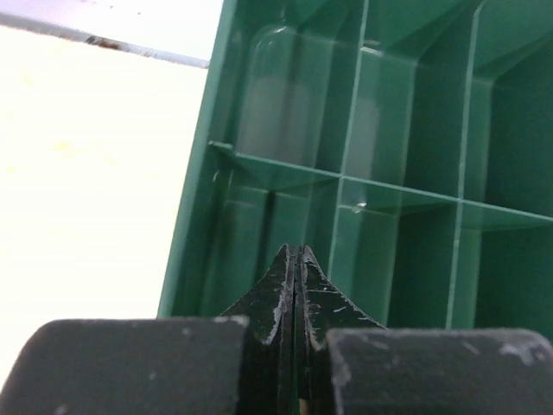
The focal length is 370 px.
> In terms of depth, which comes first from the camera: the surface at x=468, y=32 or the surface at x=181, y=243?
the surface at x=181, y=243
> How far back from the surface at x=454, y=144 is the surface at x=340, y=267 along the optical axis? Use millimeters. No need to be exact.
32 mm
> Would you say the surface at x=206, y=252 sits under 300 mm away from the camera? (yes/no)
yes
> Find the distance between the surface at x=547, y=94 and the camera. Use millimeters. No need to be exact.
197 mm
